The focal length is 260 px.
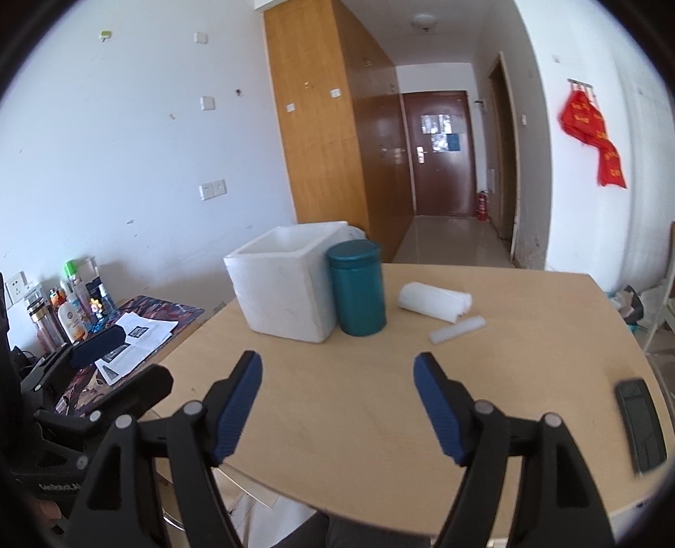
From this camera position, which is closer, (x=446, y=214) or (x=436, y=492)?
(x=436, y=492)

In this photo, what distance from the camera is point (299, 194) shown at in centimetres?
192.9

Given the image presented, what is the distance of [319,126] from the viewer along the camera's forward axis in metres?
1.633

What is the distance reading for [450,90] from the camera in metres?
2.959

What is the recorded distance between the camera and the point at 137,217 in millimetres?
869

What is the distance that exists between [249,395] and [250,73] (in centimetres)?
200.8

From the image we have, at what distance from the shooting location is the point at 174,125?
961mm

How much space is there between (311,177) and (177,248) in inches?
43.55

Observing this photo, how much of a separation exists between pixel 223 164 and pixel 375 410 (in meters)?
1.475

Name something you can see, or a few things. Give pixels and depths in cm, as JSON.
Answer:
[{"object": "white foam box", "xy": [285, 290], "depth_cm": 40.1}, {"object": "white soft roll", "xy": [433, 297], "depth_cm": 44.5}, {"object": "small white stick", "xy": [456, 328], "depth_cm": 39.5}, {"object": "teal canister", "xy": [357, 290], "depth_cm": 40.2}]

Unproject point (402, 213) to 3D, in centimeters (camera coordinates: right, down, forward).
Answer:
(79.0, -74.2, 305.6)

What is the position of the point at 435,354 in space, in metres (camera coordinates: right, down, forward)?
(0.148, 0.120, 0.361)

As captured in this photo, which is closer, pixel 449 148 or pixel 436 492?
pixel 436 492

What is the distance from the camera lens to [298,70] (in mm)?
1466

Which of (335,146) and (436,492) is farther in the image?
(335,146)

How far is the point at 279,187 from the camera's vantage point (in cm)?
180.6

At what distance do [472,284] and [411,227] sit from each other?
3188mm

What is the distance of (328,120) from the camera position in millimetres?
1590
